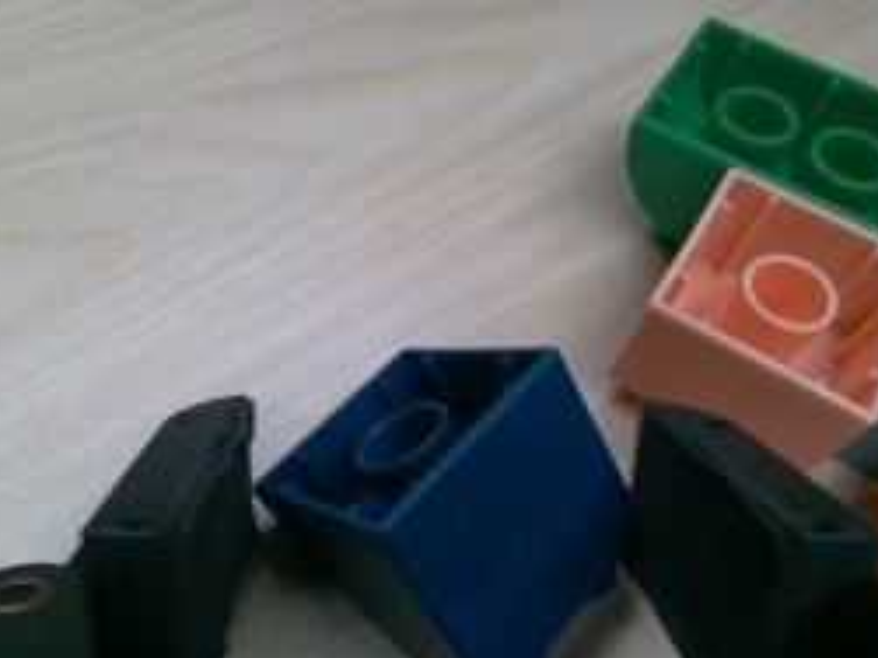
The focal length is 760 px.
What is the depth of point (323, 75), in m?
0.15
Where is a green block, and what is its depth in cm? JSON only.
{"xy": [750, 110], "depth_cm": 12.5}
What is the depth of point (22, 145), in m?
0.14
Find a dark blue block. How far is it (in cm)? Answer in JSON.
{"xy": [452, 498], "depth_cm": 7.1}
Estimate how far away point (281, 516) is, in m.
0.09
